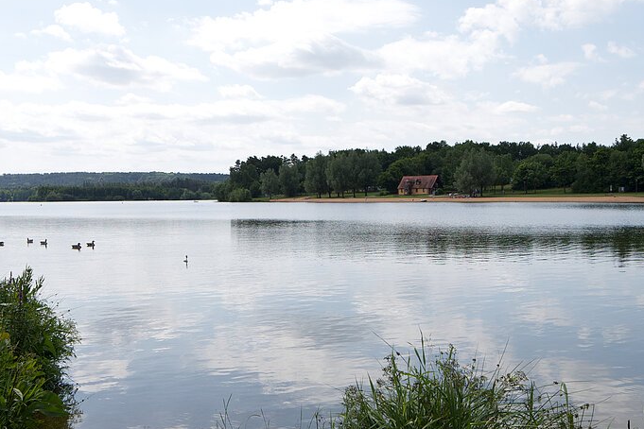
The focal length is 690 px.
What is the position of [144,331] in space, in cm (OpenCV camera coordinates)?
(-504, 332, 1908)

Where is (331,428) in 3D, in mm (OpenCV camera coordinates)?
(129, 3034, 9616)

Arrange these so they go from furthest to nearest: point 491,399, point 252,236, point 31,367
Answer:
1. point 252,236
2. point 31,367
3. point 491,399

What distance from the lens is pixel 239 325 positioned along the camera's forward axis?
19712 millimetres

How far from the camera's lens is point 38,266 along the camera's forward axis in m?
34.8

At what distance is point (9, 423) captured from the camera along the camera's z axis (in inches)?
345

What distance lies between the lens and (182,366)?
1507 centimetres

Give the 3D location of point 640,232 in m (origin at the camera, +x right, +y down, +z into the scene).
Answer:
(21.76, 1.34, 48.69)

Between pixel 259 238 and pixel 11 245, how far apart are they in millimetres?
18393

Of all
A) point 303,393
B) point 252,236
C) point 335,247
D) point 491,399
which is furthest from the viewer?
point 252,236

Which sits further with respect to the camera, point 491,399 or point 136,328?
point 136,328

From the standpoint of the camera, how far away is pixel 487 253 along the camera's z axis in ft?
124

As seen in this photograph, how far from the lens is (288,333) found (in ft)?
60.6

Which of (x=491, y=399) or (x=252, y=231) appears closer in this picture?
(x=491, y=399)

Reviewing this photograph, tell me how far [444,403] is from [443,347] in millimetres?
7430

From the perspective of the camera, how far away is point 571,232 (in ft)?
167

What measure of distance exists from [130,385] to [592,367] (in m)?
9.63

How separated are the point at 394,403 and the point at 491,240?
125 feet

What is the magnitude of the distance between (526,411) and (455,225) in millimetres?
54545

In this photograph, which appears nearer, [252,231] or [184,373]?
[184,373]

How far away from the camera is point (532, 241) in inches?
1746

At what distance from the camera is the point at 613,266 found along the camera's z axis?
31058mm

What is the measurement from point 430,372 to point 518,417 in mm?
1310
